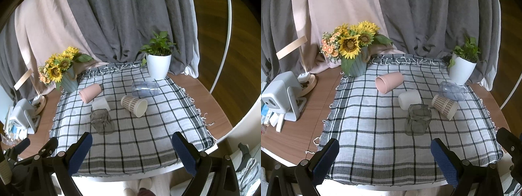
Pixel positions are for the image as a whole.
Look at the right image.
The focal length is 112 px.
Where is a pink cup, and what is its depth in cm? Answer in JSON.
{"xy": [388, 82], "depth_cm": 41.6}
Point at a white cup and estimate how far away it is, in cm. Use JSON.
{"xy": [409, 99], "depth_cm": 36.2}
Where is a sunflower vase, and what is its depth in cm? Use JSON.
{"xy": [357, 64], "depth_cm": 48.6}
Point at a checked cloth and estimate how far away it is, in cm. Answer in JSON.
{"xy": [379, 147], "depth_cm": 31.5}
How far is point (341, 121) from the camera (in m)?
0.375
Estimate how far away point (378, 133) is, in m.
0.345
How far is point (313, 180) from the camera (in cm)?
5.4
